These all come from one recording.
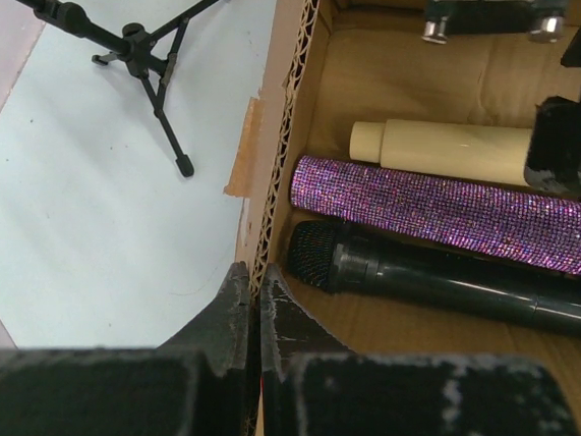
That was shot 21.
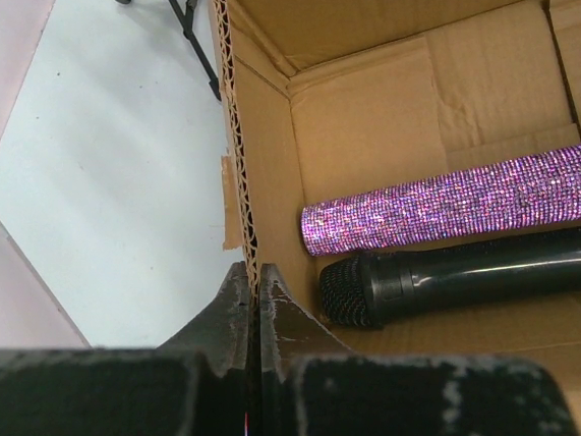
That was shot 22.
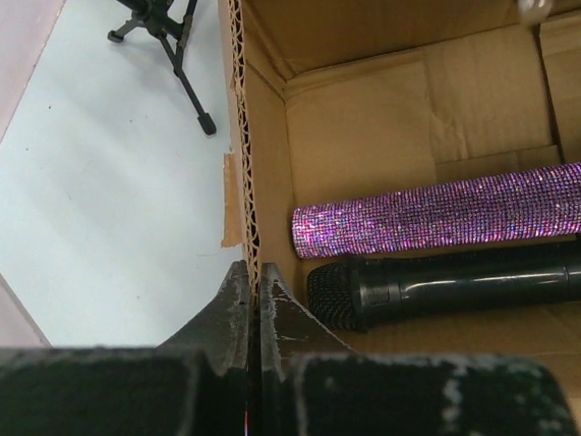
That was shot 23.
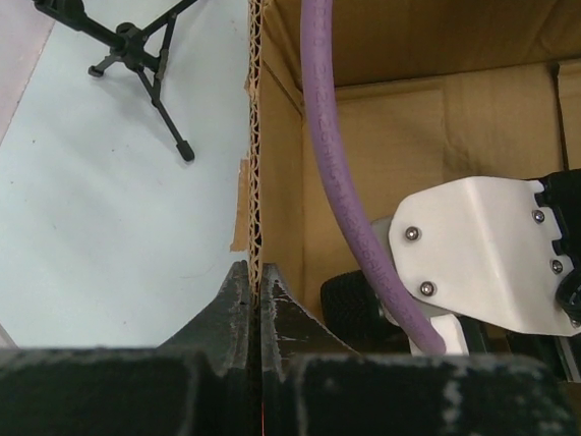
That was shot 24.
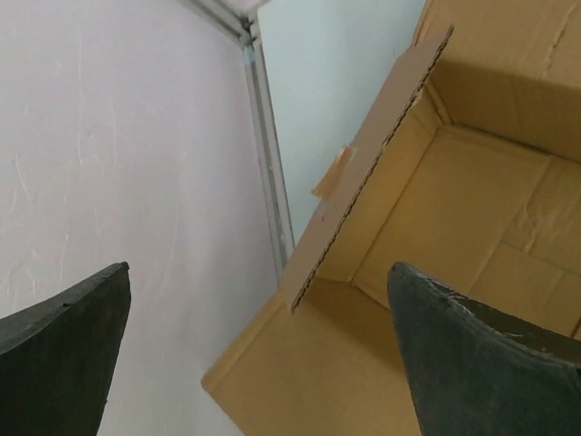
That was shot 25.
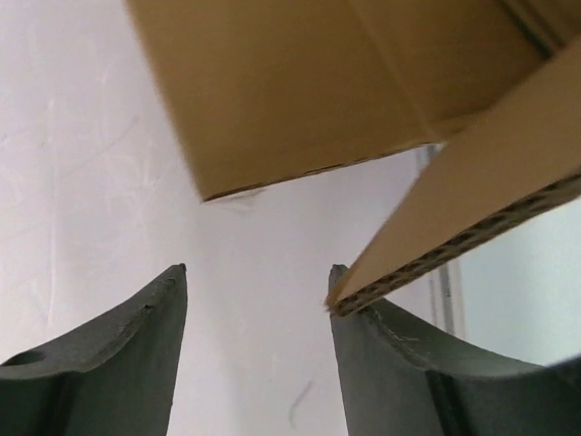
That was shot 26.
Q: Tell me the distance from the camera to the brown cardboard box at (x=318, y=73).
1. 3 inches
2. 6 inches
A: 2.
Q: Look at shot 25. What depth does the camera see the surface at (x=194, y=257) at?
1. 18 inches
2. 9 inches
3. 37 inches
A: 1.
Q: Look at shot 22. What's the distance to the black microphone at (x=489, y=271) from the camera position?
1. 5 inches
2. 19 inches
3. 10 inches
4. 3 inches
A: 3.
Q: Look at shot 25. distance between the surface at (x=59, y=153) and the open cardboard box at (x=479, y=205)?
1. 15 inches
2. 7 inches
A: 1.
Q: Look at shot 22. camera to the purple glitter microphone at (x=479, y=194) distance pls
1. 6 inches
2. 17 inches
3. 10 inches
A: 3.
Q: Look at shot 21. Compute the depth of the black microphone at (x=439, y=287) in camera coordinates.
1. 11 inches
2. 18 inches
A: 1.
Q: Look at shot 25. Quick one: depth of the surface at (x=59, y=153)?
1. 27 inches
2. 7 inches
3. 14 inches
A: 3.
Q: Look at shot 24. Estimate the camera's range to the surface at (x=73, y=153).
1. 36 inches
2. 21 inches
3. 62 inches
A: 2.
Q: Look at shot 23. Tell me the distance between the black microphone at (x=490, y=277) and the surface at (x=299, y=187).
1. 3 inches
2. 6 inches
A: 2.
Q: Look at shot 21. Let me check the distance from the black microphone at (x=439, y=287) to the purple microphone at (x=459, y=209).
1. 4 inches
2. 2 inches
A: 2.
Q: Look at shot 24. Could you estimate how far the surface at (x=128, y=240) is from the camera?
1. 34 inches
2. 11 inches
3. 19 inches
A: 3.
